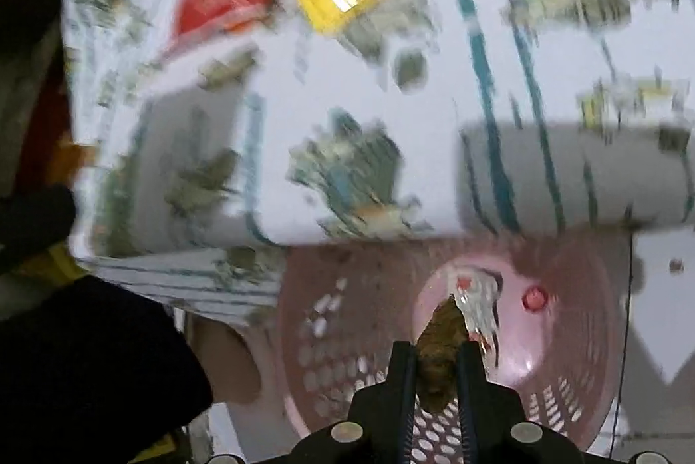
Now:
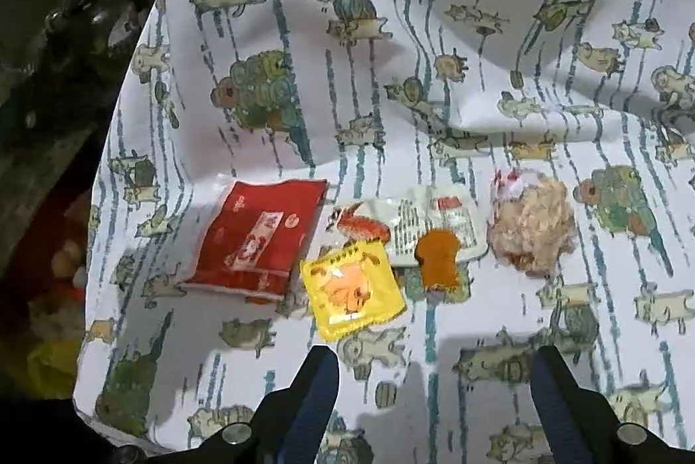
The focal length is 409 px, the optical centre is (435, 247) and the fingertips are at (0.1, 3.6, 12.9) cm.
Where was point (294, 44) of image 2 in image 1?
out of view
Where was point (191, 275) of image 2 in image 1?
[167, 47]
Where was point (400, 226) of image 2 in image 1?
out of view
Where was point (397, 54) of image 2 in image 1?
out of view
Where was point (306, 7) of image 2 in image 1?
out of view
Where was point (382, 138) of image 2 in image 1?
out of view
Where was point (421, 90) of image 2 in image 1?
out of view
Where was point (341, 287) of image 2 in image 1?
out of view
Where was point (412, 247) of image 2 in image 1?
out of view
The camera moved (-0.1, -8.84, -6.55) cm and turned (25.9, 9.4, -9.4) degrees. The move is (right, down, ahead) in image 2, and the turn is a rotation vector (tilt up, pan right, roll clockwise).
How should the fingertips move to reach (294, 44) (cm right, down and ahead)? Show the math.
Match in image 1: out of view, so can't triangulate
Estimated depth ≈ 24.8 cm
Right of the camera ≈ -9.8 cm
Down from the camera ≈ -14.1 cm
Offset = (right, down, depth) - fingertips = (-9.8, -14.1, 24.8) - (0.1, 3.6, 12.9) = (-9.9, -17.7, 11.9) cm
Is that point where the fingertips would close? no
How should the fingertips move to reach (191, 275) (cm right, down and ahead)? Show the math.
Match in image 1: (167, 47)
Lens distortion: too large to triangulate
Estimated depth ≈ 28.6 cm
Right of the camera ≈ -19.6 cm
Down from the camera ≈ 2.3 cm
Offset = (right, down, depth) - fingertips = (-19.6, 2.3, 28.6) - (0.1, 3.6, 12.9) = (-19.7, -1.3, 15.7) cm
Is that point where the fingertips would close? no
